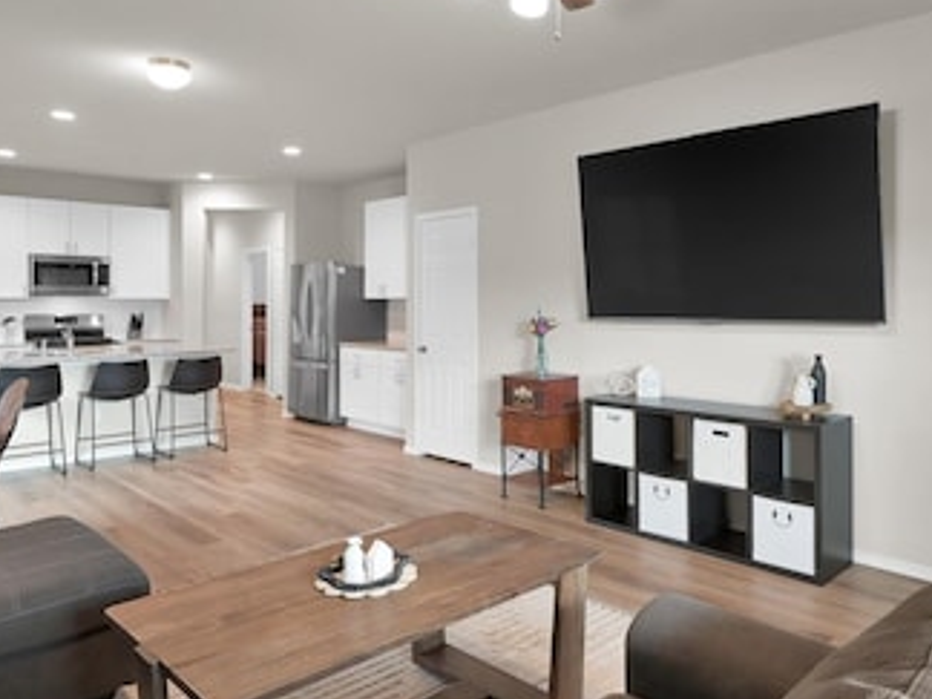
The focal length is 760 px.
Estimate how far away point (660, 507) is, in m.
4.164
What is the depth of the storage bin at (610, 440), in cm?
438.3
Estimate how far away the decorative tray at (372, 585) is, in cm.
209.0
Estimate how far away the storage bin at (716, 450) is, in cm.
391.0
